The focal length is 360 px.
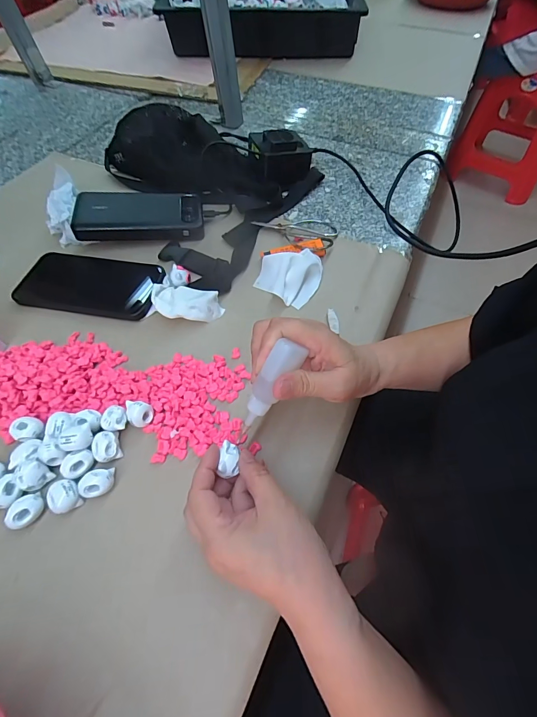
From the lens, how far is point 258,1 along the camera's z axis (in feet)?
2.790

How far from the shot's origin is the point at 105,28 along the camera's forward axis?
974mm

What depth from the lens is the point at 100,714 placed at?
26.3 centimetres

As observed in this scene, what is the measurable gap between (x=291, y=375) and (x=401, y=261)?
10.56 inches

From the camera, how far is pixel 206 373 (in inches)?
14.59

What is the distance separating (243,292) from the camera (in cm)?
42.9

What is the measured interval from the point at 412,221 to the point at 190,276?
0.311 meters

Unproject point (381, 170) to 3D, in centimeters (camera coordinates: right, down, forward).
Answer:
(18.3, -30.4, 53.0)

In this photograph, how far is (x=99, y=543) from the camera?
310 mm

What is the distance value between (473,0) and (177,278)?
127.7cm

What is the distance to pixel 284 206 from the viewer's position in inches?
19.63

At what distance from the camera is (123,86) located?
74.3 cm

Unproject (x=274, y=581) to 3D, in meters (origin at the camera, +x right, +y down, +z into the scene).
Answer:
(0.006, 0.137, 0.238)

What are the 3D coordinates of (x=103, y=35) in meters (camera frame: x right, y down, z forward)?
(-0.468, -0.928, 0.976)

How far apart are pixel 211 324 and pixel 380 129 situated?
0.510m

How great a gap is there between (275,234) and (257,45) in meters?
0.609

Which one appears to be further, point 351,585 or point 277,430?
point 351,585

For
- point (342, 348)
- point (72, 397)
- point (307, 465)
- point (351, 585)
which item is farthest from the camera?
point (351, 585)

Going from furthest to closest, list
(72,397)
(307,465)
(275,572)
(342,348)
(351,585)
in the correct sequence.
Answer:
(351,585)
(72,397)
(307,465)
(342,348)
(275,572)

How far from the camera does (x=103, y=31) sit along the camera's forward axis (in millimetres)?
974

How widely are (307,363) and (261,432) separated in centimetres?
8.9

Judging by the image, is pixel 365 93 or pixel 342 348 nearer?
pixel 342 348

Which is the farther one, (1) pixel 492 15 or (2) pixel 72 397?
(1) pixel 492 15
